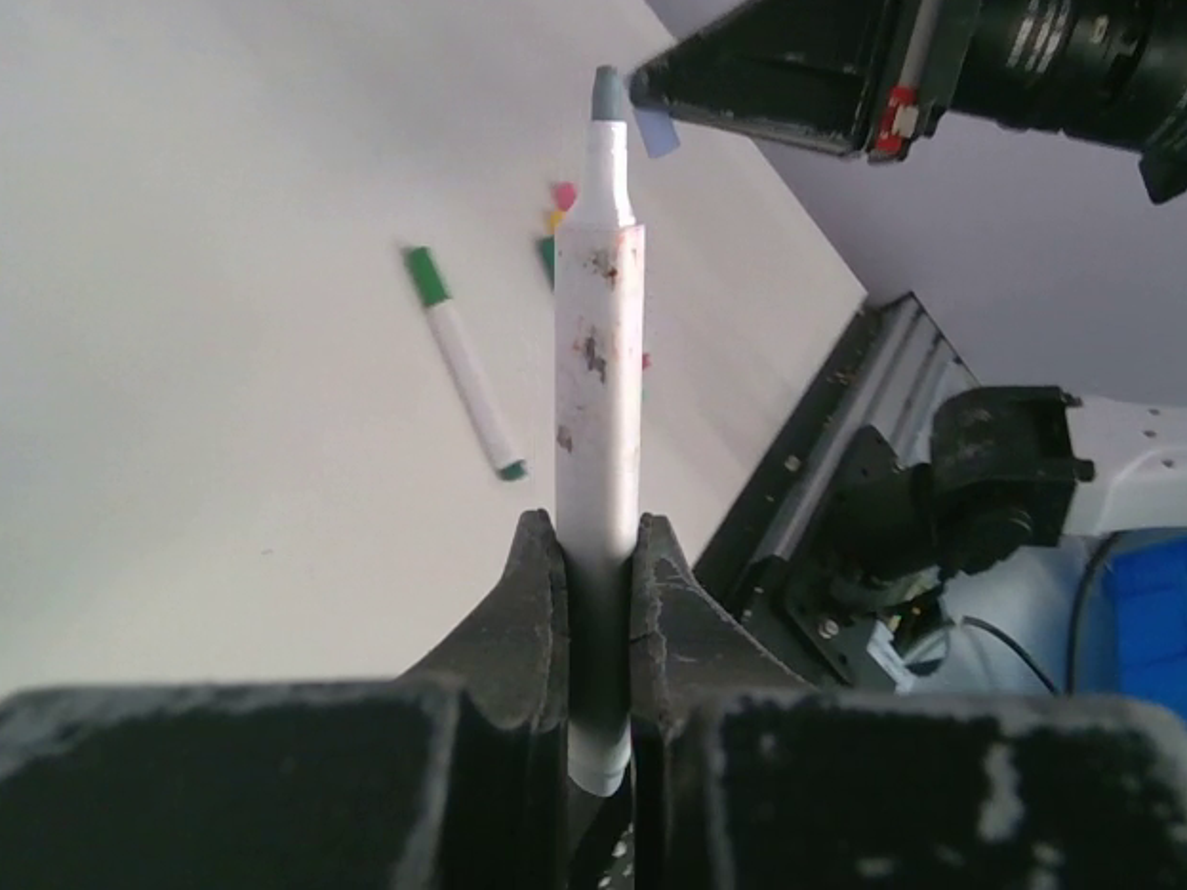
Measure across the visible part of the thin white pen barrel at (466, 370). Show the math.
Real size ≈ 8.7 cm
Opposite edges: (437, 303), (508, 467)
Size in the image = √((508 - 437)² + (467 - 303)²) = 179 px
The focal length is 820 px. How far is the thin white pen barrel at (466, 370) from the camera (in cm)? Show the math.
Depth = focal length · real size / size in the image = 820 · 8.7 / 179 = 39.9 cm
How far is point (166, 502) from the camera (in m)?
0.29
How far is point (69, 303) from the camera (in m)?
0.29
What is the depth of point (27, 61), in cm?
32.0
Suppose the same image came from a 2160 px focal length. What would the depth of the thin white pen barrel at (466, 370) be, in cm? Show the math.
Depth = focal length · real size / size in the image = 2160 · 8.7 / 179 = 105.0 cm
